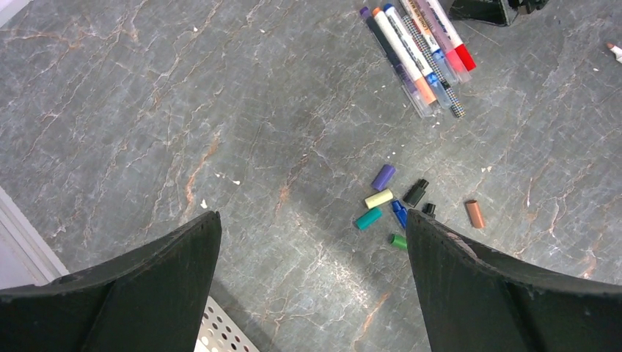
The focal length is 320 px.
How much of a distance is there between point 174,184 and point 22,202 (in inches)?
7.50

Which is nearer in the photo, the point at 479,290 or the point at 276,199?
the point at 479,290

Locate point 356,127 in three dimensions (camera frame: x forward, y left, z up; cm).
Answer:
(36.6, -4.6, 5.7)

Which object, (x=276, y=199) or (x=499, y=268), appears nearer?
(x=499, y=268)

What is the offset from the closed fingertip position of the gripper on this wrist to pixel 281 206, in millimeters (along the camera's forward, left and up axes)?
(222, 38, -16)

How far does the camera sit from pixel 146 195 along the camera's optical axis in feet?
1.23

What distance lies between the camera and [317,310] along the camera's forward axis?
0.37 metres

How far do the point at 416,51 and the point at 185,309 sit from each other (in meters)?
0.34

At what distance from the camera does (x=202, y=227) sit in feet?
0.41

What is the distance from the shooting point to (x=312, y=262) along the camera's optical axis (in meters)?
0.37

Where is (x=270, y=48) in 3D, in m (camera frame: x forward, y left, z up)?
(0.367, 0.053, 0.149)

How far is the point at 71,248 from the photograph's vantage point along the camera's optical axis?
1.248 feet

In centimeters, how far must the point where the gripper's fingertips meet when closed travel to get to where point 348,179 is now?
22.2

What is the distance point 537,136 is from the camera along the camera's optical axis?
1.177 ft

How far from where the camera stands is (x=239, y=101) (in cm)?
36.9

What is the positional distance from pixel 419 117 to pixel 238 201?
231 mm

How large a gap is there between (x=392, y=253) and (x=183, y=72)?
0.32 metres

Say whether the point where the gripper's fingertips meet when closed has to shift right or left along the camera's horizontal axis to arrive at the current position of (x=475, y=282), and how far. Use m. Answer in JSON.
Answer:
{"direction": "right", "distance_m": 0.044}

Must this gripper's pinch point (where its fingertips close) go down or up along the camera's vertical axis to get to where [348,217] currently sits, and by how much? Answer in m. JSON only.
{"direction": "down", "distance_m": 0.028}

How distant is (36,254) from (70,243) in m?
0.05

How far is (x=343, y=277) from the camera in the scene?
0.37 metres

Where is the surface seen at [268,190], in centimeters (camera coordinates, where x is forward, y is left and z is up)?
(37.1, 5.6, -1.6)

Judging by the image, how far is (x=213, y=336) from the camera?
12.73 inches

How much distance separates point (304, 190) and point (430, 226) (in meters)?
0.26

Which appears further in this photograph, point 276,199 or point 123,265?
point 276,199
